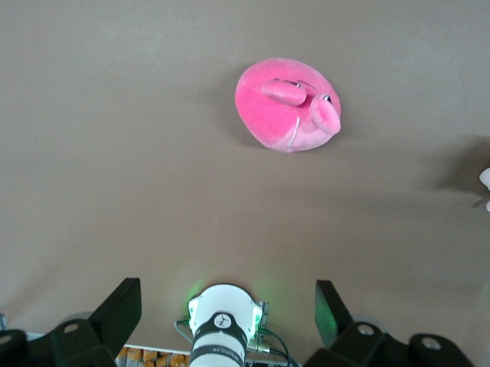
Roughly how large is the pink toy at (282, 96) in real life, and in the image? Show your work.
Real span ≈ 16.9 cm
Edges: (259, 62), (316, 147)
Span in the image = sqrt((316 - 259)^2 + (147 - 62)^2) = 102 px
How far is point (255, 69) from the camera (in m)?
0.479
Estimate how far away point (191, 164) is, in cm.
63.2
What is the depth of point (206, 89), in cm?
58.2
